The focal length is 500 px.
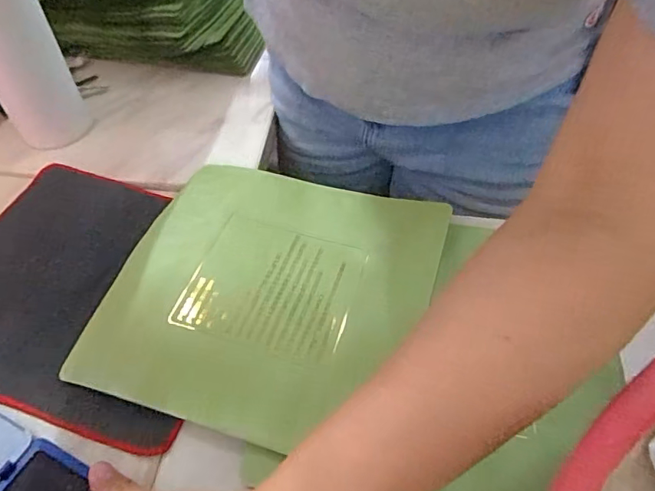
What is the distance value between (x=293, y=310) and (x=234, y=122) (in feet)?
0.789

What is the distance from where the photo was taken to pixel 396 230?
0.407 metres

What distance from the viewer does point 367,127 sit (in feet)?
1.555

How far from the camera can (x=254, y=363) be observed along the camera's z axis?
336mm

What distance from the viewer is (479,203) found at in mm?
458

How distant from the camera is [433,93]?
391 mm

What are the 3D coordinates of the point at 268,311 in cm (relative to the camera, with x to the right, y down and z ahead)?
(-4.3, 4.8, 36.2)

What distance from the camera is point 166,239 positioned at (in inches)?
15.81

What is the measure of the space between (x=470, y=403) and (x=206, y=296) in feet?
0.711

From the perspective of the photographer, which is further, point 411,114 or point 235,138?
point 235,138

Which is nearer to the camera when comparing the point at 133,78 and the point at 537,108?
the point at 537,108

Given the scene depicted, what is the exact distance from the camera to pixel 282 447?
296 millimetres

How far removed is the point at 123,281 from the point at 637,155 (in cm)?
34.3

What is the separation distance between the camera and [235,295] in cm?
36.8

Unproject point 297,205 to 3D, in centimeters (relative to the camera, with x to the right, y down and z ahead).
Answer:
(-2.6, -3.5, 43.3)

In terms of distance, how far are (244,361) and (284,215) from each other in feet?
0.448

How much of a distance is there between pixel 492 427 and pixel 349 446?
0.062 m

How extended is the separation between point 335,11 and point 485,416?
0.293 meters

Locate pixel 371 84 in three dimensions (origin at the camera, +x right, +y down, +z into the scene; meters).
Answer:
(0.035, -0.127, 0.389)

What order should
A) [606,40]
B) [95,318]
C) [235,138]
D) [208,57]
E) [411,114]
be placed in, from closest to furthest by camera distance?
[606,40], [95,318], [411,114], [235,138], [208,57]

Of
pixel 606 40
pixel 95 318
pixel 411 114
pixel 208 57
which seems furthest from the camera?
pixel 208 57

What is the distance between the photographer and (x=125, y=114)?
52.8 centimetres

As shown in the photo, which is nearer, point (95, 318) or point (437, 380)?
point (437, 380)
